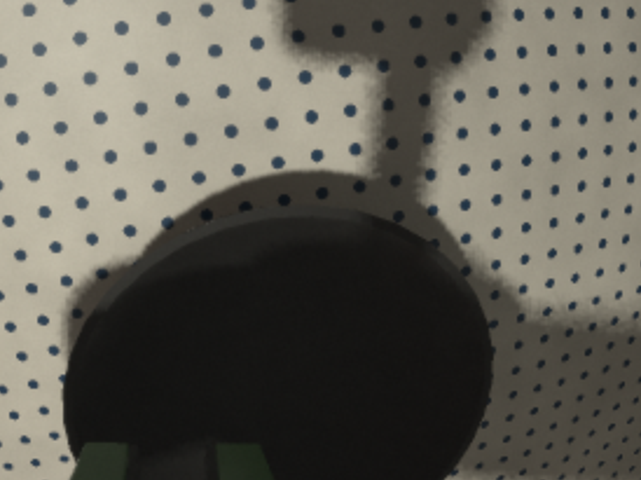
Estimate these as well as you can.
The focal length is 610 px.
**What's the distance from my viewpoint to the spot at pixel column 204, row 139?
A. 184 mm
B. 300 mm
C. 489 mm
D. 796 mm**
A

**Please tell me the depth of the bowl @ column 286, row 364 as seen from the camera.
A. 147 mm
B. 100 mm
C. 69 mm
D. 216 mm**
D

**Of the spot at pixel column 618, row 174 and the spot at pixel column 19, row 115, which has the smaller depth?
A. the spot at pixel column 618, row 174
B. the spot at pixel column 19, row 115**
B

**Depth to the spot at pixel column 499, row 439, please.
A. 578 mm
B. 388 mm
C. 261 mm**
C

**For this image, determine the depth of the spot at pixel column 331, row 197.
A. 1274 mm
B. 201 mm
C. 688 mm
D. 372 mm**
B

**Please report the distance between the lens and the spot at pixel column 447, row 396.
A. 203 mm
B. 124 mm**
A

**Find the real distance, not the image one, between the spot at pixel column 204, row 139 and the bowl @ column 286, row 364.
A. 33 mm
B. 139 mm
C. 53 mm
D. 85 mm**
D

